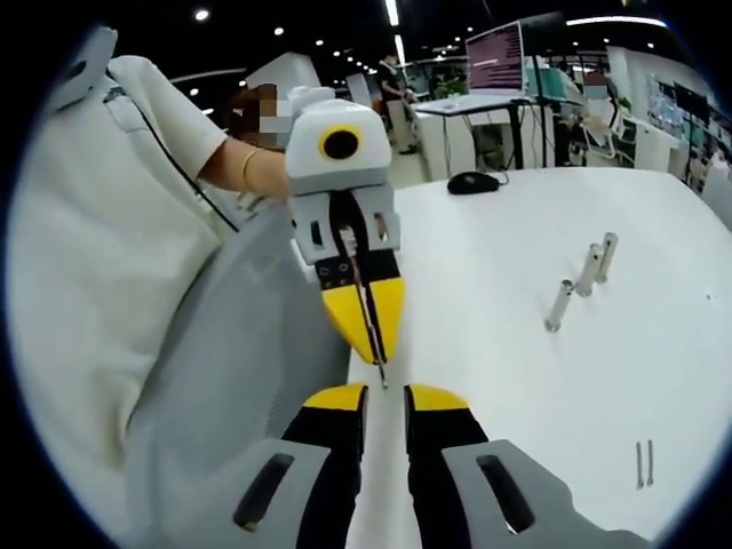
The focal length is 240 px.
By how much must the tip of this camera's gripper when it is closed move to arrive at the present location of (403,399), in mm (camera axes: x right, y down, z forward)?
(19, 50, 78)

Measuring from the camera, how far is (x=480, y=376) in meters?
0.196

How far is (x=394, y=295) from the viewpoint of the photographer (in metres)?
0.138

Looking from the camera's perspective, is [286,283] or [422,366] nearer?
[422,366]

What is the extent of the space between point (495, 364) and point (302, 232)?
0.201 meters

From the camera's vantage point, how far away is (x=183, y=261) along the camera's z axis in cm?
17.1

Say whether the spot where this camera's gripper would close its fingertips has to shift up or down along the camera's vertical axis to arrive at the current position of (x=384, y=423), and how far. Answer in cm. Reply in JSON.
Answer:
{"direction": "down", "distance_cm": 6.8}

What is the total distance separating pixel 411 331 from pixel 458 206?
10.76 inches

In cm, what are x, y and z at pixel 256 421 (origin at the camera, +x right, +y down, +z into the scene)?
(-11.9, 13.9, 18.5)

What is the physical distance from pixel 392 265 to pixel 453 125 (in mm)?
1957

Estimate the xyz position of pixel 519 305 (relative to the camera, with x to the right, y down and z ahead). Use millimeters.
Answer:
(157, 30, 235)

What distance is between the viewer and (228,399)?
0.560ft

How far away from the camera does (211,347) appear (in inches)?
6.89

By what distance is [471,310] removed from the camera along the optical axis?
25.2 centimetres

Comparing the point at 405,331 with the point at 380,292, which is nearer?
the point at 380,292

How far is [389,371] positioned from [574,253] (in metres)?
0.295

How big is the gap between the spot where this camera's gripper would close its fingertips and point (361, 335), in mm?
34

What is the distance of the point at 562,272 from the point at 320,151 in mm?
299

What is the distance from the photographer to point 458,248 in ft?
1.092

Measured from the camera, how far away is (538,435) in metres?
0.136

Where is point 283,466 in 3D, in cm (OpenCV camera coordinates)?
(-2.7, 5.4, 5.0)

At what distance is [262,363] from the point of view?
0.217m

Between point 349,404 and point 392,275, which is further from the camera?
point 392,275

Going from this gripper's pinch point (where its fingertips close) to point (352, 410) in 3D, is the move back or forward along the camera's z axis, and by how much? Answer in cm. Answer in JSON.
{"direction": "back", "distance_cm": 4.0}

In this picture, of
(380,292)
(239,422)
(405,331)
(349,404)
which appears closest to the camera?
(349,404)

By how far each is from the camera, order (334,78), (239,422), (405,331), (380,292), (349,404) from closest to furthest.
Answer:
(349,404) → (380,292) → (239,422) → (405,331) → (334,78)

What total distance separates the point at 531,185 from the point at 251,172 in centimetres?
52.0
